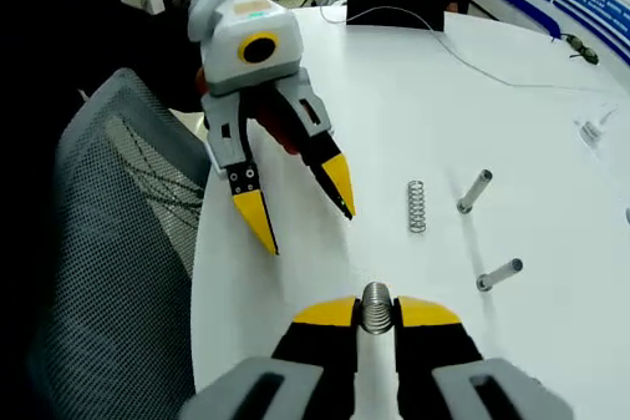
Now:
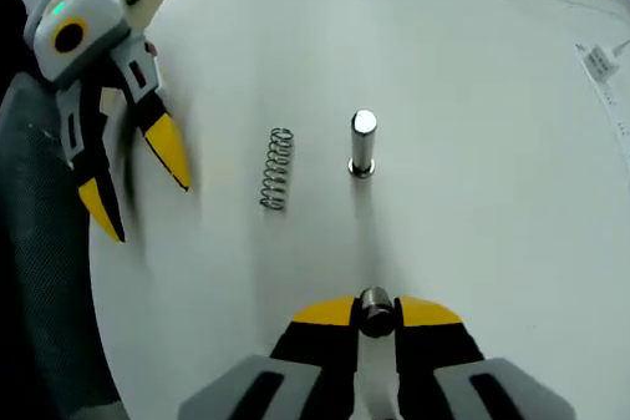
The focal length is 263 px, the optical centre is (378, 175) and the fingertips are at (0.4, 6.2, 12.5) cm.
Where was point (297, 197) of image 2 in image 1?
[430, 225]
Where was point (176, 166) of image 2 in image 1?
[343, 197]
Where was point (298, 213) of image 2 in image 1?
[431, 237]
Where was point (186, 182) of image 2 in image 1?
[352, 211]
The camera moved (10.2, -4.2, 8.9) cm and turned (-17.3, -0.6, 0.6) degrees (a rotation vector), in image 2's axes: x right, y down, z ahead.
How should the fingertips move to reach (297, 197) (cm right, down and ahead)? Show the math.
Match in image 1: (430, 225)
Lens distortion: small
Without the rotation = (430, 225) rotated by (17.3, 0.6, -0.6) degrees = (432, 144)
Parallax in x = 432 - 297 = 135 px
Pixels from centre = 432 - 378 = 54 px
Depth = (focal length × move right - pixels from centre × move ahead) / parallax = (263 × 10.2 - 54 × 8.9) / 135 = (2682.6 - 480.6) / 135 = 2202 / 135 = 16.3 cm
Right of the camera ≈ -5.2 cm
Down from the camera ≈ 1.5 cm
From the fingertips = (right, down, depth) - fingertips = (-5.2, 1.5, 16.3) - (0.4, 6.2, 12.5) = (-5.6, -4.7, 3.8) cm
If I closed now, would that point be between the fingertips? no
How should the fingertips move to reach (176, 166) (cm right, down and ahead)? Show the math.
Match in image 1: (343, 197)
Lens distortion: too large to triangulate
Depth by eye ≈ 13.5 cm
Right of the camera ≈ -13.2 cm
Down from the camera ≈ -0.6 cm
From the fingertips = (right, down, depth) - fingertips = (-13.2, -0.6, 13.5) - (0.4, 6.2, 12.5) = (-13.6, -6.8, 1.0) cm
If I closed now, would that point be between the fingertips? no
